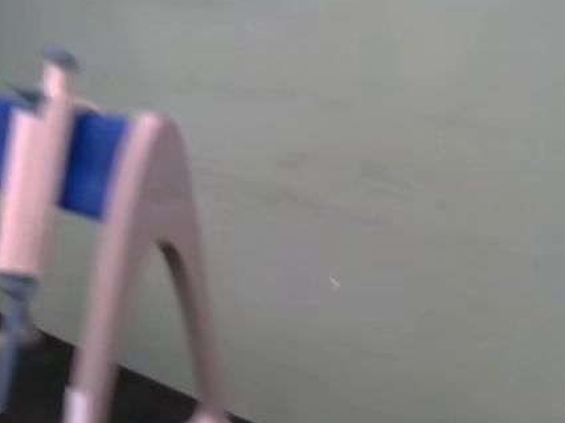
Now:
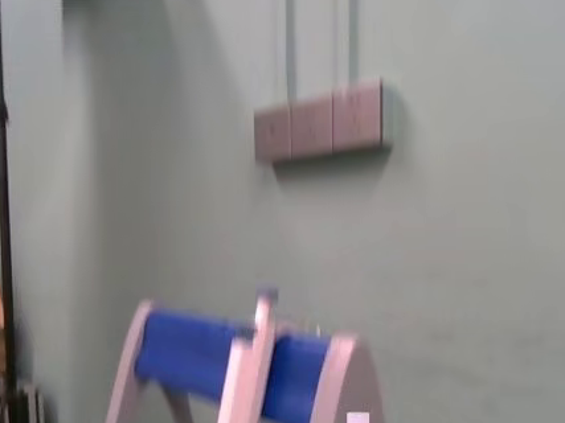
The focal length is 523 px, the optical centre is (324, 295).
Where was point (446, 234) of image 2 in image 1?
[300, 51]
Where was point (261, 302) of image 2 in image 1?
[51, 66]
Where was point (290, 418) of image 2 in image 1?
[89, 205]
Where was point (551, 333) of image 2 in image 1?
[391, 165]
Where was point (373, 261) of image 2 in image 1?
[223, 76]
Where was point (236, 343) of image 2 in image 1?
[21, 111]
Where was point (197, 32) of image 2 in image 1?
out of view
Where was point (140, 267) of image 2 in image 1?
out of view
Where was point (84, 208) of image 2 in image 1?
out of view
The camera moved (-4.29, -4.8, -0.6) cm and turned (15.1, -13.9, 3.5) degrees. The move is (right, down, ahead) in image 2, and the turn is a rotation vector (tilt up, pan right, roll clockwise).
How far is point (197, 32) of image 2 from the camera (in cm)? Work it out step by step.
Match in image 1: out of view, so can't triangulate
Estimated depth ≈ 103.1 cm
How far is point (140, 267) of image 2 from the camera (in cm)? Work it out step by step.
Match in image 1: out of view, so can't triangulate
Estimated depth ≈ 122.2 cm
